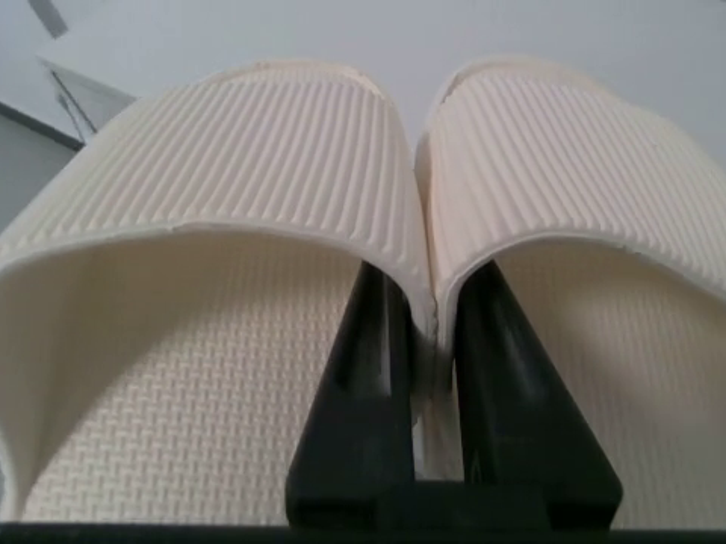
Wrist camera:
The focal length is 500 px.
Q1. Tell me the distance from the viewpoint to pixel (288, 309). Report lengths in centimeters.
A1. Approximately 19.5 cm

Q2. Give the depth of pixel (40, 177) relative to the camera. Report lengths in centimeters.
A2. Approximately 146.5 cm

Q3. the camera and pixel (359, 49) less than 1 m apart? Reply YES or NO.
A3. YES

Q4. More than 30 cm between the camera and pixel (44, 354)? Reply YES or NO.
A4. NO

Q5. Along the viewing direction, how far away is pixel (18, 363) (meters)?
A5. Approximately 0.162 m

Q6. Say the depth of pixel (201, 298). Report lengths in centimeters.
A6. Approximately 19.9 cm

